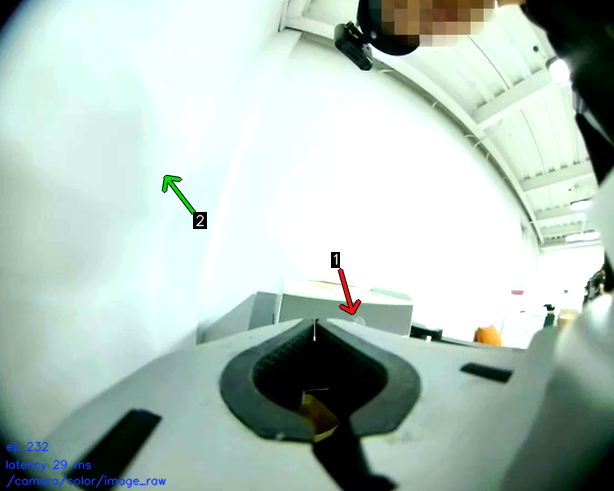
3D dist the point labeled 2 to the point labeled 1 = 63.6 centimeters
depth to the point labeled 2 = 41.1 centimeters
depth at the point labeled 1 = 23.4 centimeters
